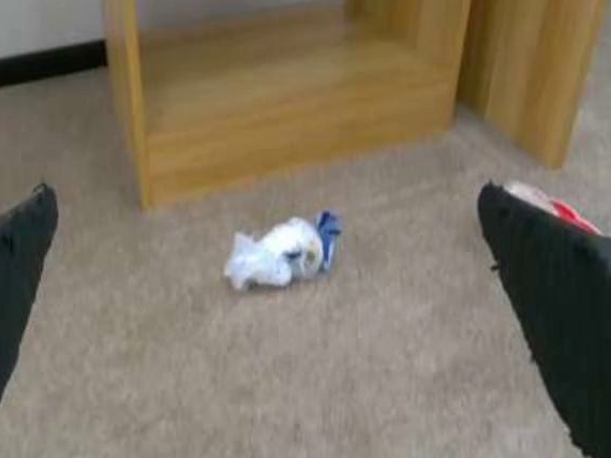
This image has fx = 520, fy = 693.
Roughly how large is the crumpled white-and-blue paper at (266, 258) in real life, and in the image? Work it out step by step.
Physical size ≈ 16.6 cm
Edges: (224, 270), (336, 239)
Size in pixels = sqrt((336 - 224)^2 + (270 - 239)^2) = 116 px
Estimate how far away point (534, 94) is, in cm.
85.2
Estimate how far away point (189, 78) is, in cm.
91.3
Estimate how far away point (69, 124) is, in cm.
101.9
